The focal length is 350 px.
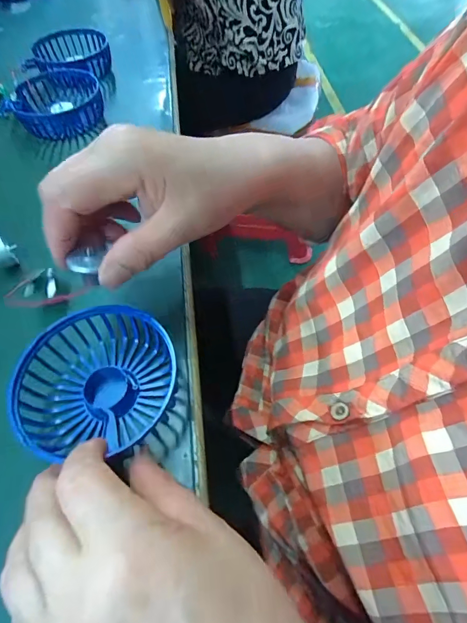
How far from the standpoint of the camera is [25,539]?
0.486 feet

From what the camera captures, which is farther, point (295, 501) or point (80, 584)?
point (295, 501)

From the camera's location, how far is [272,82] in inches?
29.45

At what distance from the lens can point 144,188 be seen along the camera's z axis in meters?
0.179

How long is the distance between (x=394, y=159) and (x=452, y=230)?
0.070 meters

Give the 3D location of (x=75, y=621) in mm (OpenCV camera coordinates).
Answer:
(-53, 104, 119)

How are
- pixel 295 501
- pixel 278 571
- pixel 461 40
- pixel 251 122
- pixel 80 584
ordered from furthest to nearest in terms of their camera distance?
1. pixel 251 122
2. pixel 278 571
3. pixel 295 501
4. pixel 461 40
5. pixel 80 584

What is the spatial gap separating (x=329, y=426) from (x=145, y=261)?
166mm

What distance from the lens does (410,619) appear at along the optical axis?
7.30 inches

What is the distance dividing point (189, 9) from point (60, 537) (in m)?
0.839

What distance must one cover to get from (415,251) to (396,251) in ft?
0.039

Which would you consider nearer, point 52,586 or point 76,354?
point 52,586

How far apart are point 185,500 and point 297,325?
6.63 inches

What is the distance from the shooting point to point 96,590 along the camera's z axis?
0.120m

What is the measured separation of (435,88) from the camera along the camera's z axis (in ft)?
0.662

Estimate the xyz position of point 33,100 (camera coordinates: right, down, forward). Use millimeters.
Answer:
(-216, -228, 379)

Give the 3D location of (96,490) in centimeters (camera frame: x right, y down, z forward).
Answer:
(-5.3, 6.9, 13.6)

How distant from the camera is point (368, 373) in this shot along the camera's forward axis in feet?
0.782

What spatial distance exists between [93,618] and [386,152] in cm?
28.2

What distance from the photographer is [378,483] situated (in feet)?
0.718

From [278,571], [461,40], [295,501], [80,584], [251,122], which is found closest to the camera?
[80,584]

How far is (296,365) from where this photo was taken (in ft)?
0.936

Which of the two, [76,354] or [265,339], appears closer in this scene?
[76,354]
